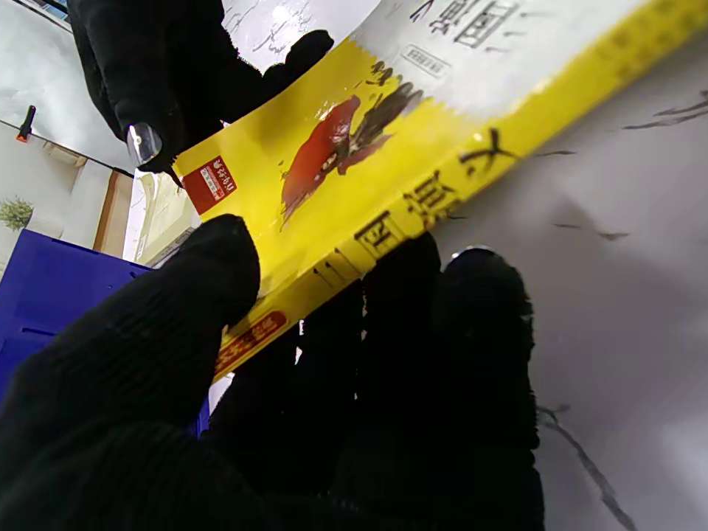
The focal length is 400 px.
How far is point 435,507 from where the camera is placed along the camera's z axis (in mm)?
74

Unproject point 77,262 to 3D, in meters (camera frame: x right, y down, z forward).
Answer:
(-0.187, -0.002, 0.248)

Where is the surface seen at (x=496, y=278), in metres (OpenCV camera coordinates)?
(0.027, 0.003, 0.083)

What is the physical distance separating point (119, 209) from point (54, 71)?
5.575 ft

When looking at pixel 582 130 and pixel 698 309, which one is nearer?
pixel 698 309

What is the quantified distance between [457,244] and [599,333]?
0.050 m

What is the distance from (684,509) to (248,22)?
0.512 m

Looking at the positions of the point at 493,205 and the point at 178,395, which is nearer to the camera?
the point at 178,395

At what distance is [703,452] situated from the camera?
8.4 centimetres

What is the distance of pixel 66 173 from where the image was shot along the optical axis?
0.909 m

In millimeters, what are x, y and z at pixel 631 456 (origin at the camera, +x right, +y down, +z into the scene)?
(57, 40, 92)

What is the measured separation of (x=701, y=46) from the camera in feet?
0.356

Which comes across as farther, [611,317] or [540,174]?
[540,174]

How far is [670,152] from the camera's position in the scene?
0.347ft

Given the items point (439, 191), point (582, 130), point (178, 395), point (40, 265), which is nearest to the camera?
point (178, 395)

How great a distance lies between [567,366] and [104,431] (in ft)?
0.335

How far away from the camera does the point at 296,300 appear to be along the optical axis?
0.101 meters

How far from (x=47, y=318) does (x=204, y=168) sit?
0.142m

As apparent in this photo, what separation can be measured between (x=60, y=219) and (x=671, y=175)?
1021mm

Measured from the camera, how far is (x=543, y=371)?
109mm

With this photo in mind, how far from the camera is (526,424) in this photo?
0.085 metres

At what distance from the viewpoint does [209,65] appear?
19.5 cm

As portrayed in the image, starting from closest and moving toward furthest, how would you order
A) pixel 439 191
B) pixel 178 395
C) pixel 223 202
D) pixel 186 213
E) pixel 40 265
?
pixel 178 395, pixel 439 191, pixel 223 202, pixel 40 265, pixel 186 213
